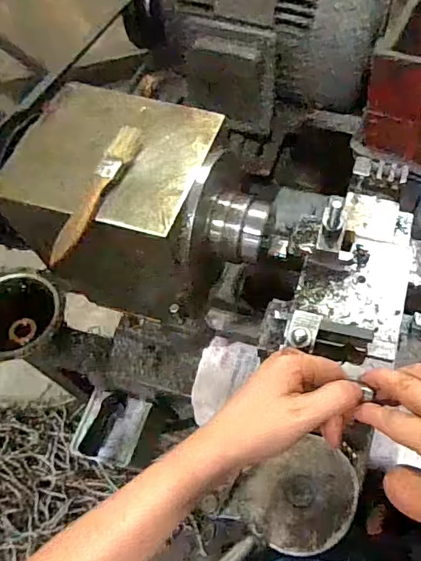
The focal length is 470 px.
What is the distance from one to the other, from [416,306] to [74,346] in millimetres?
484

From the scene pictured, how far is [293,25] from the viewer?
24.42 inches

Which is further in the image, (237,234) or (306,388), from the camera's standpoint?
(237,234)

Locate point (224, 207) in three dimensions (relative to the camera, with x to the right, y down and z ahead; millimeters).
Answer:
(18, -73, 481)

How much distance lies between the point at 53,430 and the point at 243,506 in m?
1.02

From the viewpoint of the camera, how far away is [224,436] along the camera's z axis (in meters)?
0.31

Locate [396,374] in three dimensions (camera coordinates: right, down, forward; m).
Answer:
(0.132, 0.067, 0.310)

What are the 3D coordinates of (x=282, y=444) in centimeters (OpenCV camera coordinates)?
(4.8, 10.7, 30.0)

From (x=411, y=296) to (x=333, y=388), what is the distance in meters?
0.32

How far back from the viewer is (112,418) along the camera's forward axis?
697 mm

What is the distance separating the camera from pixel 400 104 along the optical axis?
58.4 cm

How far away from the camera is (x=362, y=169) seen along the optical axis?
0.58 metres

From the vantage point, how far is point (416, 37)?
710 mm

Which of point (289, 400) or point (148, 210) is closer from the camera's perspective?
point (289, 400)

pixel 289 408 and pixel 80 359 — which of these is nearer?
pixel 289 408

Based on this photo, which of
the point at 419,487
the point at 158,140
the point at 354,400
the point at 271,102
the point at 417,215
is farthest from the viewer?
the point at 417,215

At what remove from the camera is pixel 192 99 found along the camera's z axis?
0.71 metres

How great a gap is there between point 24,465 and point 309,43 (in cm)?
115.3

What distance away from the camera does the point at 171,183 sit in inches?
17.73

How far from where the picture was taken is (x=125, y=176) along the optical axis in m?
0.45

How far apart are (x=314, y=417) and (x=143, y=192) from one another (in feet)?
0.84

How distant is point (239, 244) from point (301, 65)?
32.6 centimetres

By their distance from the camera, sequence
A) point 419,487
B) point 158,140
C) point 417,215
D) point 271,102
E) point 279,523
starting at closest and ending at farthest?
1. point 419,487
2. point 279,523
3. point 158,140
4. point 271,102
5. point 417,215
